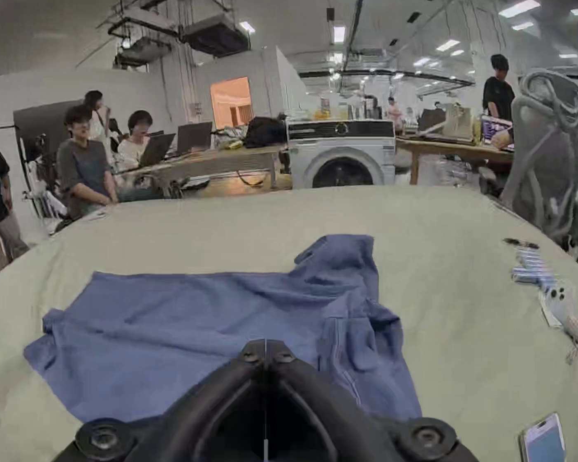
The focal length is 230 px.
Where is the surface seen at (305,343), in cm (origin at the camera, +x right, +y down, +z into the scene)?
(2.2, 13.5, 26.2)

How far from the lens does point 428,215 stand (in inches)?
24.81

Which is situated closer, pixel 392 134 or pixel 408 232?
pixel 408 232

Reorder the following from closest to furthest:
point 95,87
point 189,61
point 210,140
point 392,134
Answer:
point 392,134
point 210,140
point 95,87
point 189,61

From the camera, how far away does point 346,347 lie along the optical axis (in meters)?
0.242

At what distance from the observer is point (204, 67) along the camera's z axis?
5101 millimetres

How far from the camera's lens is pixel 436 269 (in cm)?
39.0

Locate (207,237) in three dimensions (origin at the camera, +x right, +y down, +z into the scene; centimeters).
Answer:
(-21.7, 1.7, 59.6)

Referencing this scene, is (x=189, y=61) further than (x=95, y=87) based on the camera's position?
Yes

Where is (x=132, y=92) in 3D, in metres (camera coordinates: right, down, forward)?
(-3.612, -3.392, 4.101)

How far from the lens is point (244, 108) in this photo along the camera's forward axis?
18.571 ft

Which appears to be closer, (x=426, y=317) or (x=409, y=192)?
(x=426, y=317)

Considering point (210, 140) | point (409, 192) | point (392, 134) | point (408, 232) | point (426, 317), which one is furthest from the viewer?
point (210, 140)

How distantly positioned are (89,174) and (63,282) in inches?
51.34

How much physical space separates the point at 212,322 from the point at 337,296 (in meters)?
0.180

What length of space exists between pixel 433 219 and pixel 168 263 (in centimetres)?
71.0

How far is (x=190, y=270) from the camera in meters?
0.451

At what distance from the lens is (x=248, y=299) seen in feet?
1.115

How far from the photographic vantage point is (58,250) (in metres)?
0.585

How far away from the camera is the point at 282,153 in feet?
4.084

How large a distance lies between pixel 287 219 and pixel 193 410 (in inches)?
24.78

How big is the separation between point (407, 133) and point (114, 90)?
5.758m

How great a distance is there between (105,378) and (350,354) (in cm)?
31.5
